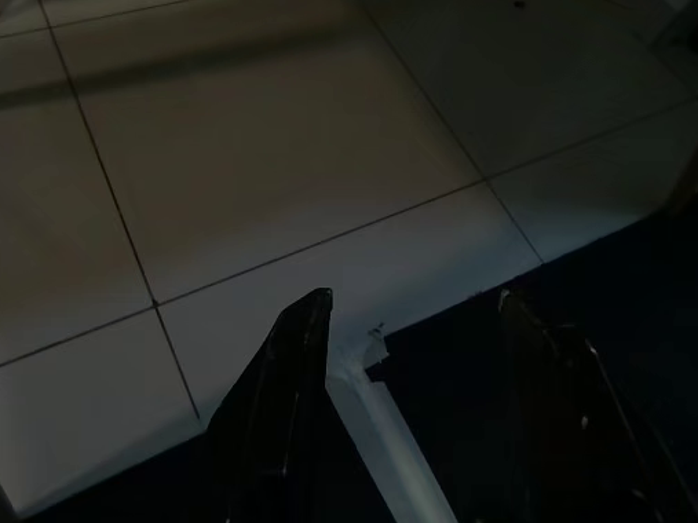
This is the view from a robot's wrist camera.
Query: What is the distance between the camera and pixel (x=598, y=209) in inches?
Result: Depth: 37.3 in.
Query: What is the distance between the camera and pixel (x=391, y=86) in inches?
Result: Depth: 39.8 in.
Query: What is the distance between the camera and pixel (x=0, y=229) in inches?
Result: Depth: 31.5 in.
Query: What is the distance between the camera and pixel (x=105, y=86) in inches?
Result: Depth: 36.1 in.
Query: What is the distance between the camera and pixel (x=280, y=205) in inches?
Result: Depth: 34.2 in.
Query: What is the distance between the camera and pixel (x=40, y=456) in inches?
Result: Depth: 25.9 in.
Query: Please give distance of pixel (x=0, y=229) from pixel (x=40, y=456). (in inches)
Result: Roughly 13.2 in in a straight line.
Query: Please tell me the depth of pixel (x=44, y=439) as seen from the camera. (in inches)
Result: Looks like 26.3 in.
